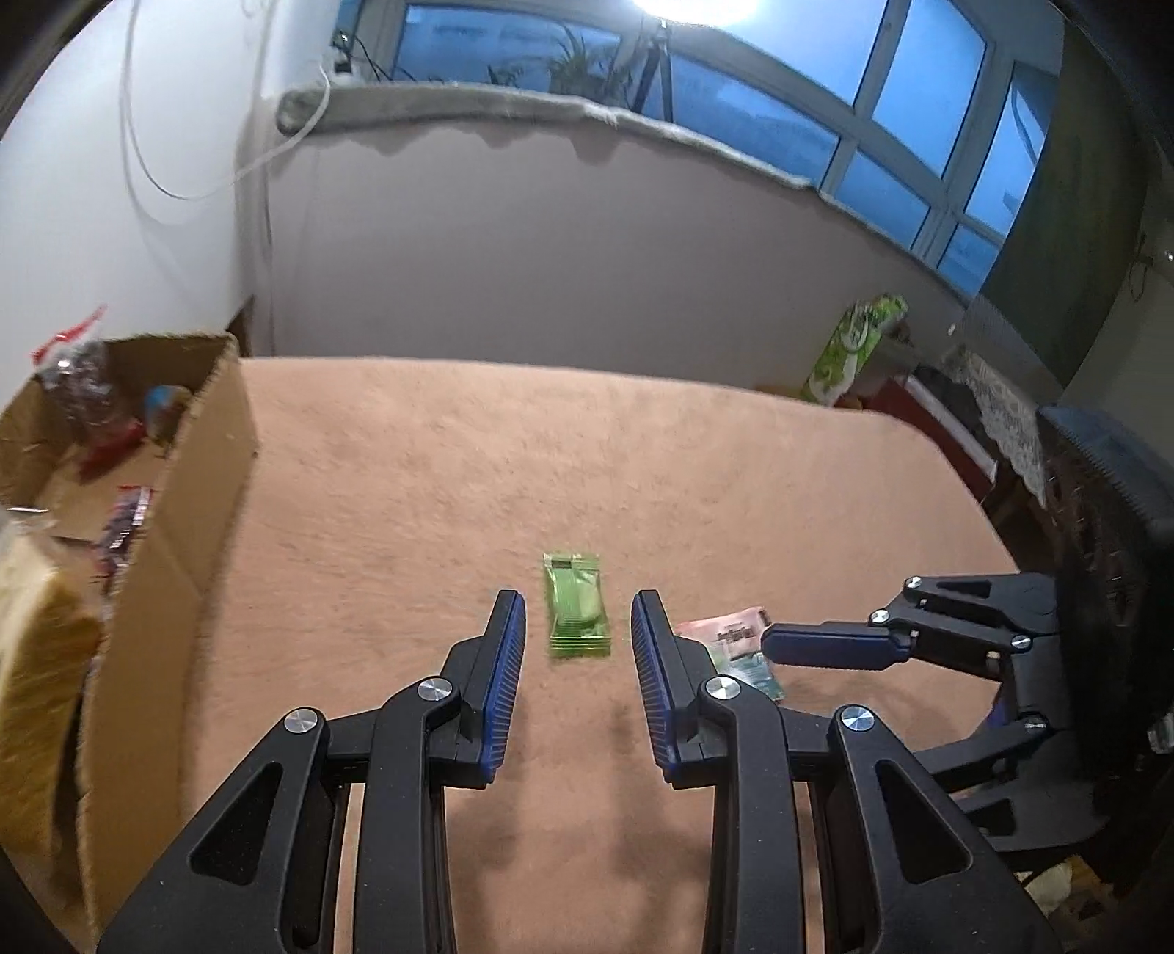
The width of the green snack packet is 2.3 centimetres.
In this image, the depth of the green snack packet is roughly 17.5 centimetres.
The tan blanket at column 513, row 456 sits 23.2 centimetres from the camera.
